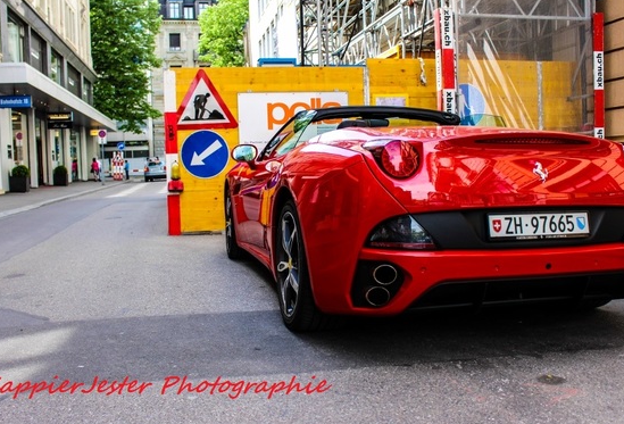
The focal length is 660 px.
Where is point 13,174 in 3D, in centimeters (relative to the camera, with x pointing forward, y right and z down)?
(2391, -1071, -135)

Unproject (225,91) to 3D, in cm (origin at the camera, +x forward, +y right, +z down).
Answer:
(923, -120, -167)

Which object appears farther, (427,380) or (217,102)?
(217,102)

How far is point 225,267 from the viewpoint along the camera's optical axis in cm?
657

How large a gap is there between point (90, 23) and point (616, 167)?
46.0 metres

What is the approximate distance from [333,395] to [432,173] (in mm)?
1119

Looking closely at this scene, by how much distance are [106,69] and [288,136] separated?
1714 inches

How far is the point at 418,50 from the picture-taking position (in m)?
14.4

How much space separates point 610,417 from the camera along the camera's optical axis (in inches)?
103

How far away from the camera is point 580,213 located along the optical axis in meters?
3.26

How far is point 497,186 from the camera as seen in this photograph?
316cm

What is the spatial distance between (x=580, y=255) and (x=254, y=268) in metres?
3.79

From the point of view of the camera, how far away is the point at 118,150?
5708 centimetres

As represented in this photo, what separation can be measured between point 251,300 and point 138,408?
2146 millimetres

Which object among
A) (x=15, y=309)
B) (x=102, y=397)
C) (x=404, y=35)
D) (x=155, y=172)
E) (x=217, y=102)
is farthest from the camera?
(x=155, y=172)

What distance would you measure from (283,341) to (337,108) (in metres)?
1.92

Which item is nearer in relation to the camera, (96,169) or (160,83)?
(96,169)

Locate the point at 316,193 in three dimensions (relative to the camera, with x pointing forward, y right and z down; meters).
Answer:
(3.49, 0.02, -0.10)

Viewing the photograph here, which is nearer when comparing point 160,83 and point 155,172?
point 155,172

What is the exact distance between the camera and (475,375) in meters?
3.14

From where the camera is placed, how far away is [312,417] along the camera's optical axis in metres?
2.71

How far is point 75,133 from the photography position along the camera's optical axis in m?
41.6

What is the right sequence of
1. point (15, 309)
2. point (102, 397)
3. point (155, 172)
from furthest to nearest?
point (155, 172), point (15, 309), point (102, 397)
